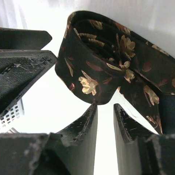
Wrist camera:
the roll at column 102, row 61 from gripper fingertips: 42 mm.
